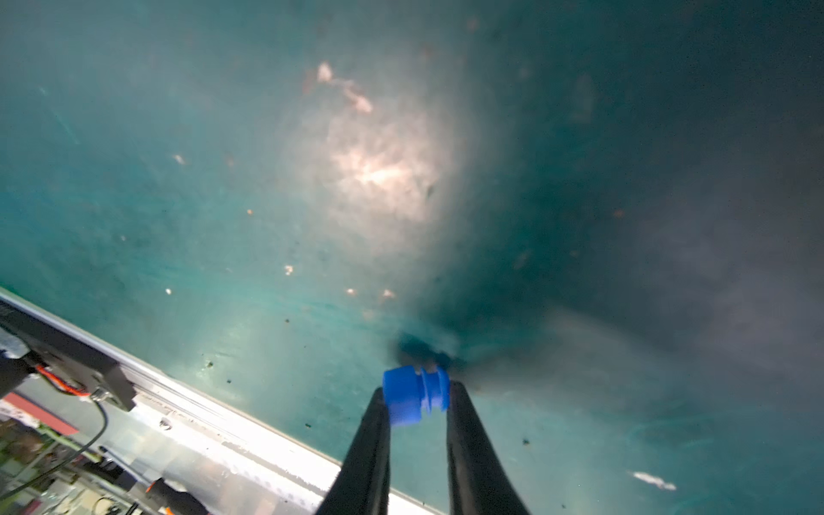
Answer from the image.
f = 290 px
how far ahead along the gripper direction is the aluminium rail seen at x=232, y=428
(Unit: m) 0.060 m forward.
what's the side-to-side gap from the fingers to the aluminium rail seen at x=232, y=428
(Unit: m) 0.125 m left or so.
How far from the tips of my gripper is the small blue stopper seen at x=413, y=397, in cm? Looks like 1.4 cm.
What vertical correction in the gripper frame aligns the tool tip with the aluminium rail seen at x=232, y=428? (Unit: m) Shift 0.109 m down.
